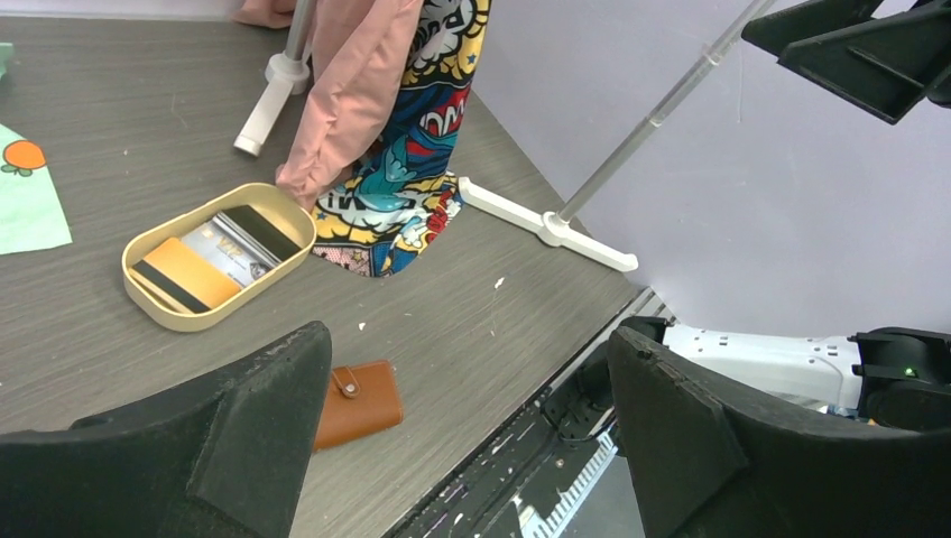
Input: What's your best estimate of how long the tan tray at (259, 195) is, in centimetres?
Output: It's 19.5 cm long.
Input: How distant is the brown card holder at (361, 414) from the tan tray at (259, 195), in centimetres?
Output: It comes to 27.8 cm.
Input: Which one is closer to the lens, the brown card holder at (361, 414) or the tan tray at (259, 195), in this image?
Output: The brown card holder, I think.
